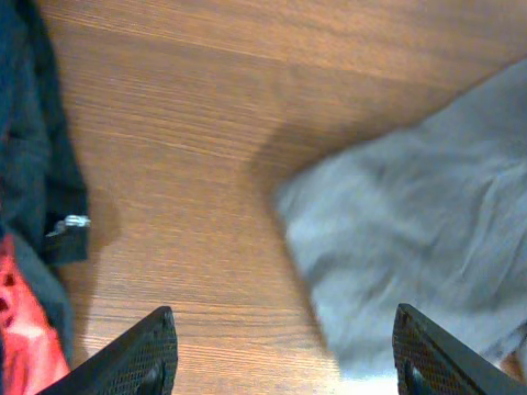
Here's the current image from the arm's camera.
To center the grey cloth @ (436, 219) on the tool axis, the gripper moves 15.0 cm to the right and 10.5 cm down.
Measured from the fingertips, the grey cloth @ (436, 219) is 30.3 cm away.
